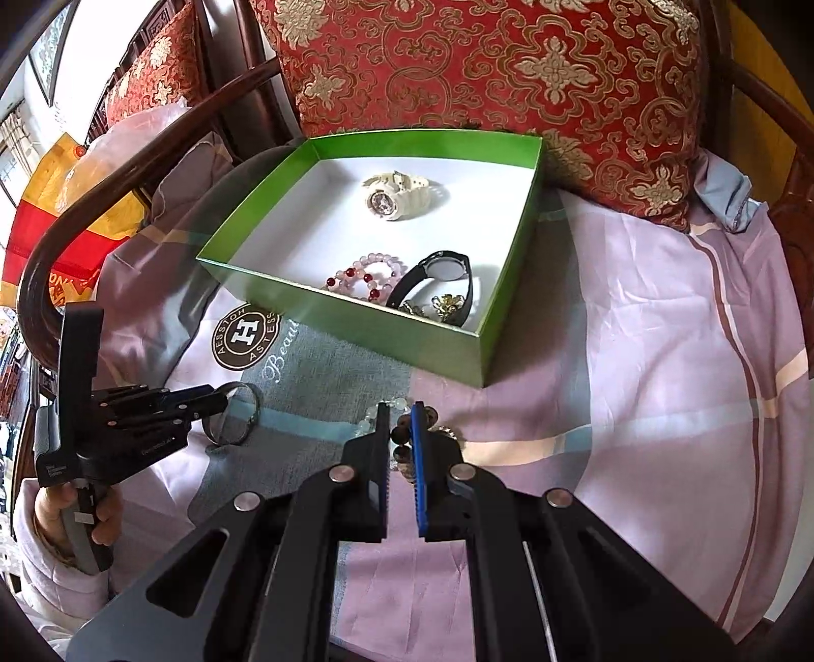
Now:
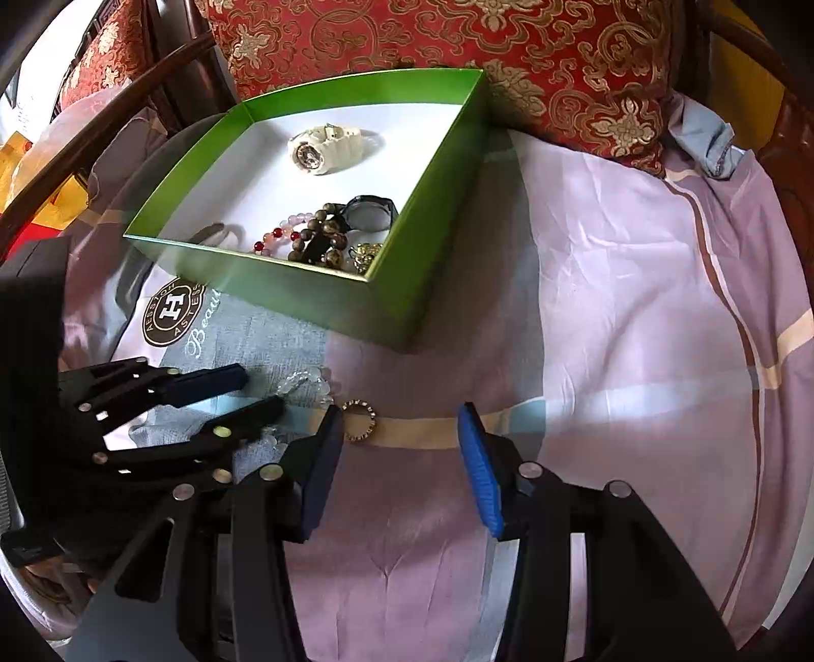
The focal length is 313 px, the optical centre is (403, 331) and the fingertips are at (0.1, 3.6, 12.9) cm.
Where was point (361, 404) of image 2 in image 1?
[445, 430]
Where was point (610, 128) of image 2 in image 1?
[645, 192]
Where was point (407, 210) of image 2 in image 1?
[501, 279]
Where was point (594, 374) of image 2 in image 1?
[628, 407]
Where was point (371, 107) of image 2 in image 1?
[438, 160]
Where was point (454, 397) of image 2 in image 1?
[521, 425]
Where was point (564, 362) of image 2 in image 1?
[606, 397]
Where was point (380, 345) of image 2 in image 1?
[460, 381]
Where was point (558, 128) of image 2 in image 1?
[601, 191]
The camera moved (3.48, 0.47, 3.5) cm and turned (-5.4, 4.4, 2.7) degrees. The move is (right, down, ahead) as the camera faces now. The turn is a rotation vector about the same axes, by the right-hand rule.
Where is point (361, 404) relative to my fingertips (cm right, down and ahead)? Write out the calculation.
In image 1: (445, 430)
Lens distortion: small
Corrected for the turn = (445, 430) rotated by (5.4, -4.4, -2.7) degrees = (424, 396)
Parallax in x = 424 - 361 = 63 px
Pixels from centre = 424 - 403 = 21 px
Depth = (focal length * move right - pixels from centre * move ahead) / parallax = (313 * 3.48 - 21 * 3.5) / 63 = (1089.24 - 73.5) / 63 = 1015.74 / 63 = 16.1 cm
Right of the camera = (x - centre x) * depth / focal length = (361 - 403) * 16.1 / 313 = -2.2 cm
Down from the camera = (y - centre y) * depth / focal length = (404 - 331) * 16.1 / 313 = 3.8 cm
From the fingertips = (right, down, depth) - fingertips = (-2.2, 3.8, 16.1) - (0.1, 3.6, 12.9) = (-2.3, 0.2, 3.2) cm
Is that point where the fingertips would close? no
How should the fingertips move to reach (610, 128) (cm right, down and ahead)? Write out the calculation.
In image 1: (645, 192)
Lens distortion: too large to triangulate
Depth ≈ 16.3 cm
Right of the camera ≈ 16.1 cm
Down from the camera ≈ -15.7 cm
From the fingertips = (right, down, depth) - fingertips = (16.1, -15.7, 16.3) - (0.1, 3.6, 12.9) = (16.0, -19.3, 3.4) cm
Is that point where the fingertips would close? no
